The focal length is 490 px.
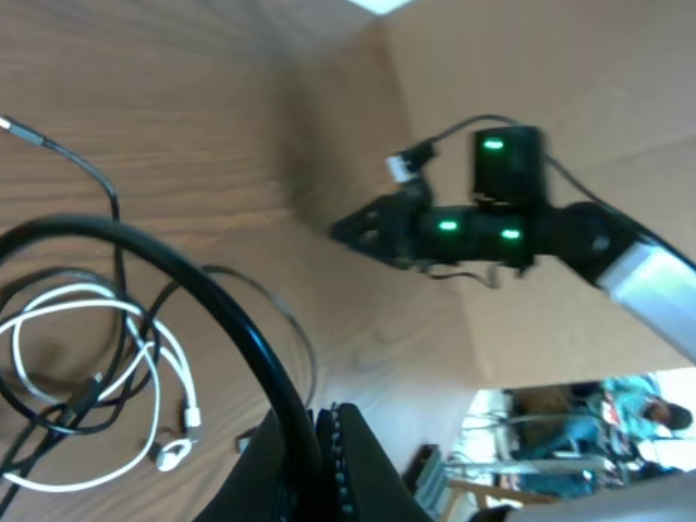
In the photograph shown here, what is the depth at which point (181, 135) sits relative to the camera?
44.7cm

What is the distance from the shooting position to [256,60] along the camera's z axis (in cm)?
58.2

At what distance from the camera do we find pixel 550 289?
3.197 feet

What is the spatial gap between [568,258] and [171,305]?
0.34 meters

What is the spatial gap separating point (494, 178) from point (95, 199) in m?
0.34

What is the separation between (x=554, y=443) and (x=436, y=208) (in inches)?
130.21

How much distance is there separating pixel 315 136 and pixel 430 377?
44.0cm

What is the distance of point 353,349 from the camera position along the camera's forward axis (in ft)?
2.09

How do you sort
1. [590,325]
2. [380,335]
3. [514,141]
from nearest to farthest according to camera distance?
[514,141], [380,335], [590,325]

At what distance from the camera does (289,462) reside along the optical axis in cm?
7.2

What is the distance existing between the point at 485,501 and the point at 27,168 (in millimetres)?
2372

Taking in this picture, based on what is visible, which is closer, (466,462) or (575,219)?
(575,219)

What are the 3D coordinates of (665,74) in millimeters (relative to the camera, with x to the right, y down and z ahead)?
(514, -305, 819)

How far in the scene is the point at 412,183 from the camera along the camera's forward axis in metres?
0.53

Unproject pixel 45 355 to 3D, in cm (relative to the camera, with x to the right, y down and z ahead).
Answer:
(-19.7, 6.2, 30.2)

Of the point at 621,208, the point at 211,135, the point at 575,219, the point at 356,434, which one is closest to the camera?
the point at 356,434

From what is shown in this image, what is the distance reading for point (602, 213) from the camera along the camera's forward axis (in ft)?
1.35

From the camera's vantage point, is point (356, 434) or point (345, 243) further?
point (345, 243)

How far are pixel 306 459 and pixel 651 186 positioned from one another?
96.6cm

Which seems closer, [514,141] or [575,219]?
[575,219]

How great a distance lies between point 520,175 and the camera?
0.44 m

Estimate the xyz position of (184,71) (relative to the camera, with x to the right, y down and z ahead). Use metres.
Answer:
(-0.162, -0.188, 0.469)

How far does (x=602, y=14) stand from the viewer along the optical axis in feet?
2.73
